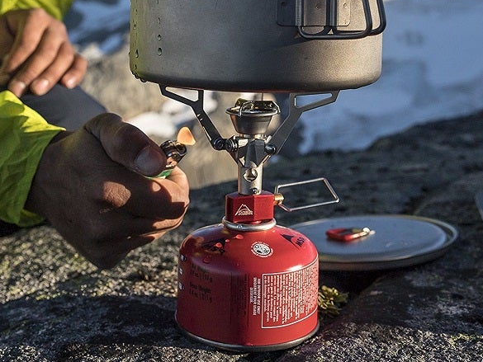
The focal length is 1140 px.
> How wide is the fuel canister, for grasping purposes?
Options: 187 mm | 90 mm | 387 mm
90 mm
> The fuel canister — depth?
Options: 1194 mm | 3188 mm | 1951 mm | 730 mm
730 mm
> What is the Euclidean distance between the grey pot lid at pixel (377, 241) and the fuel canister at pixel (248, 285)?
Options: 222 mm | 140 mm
222 mm
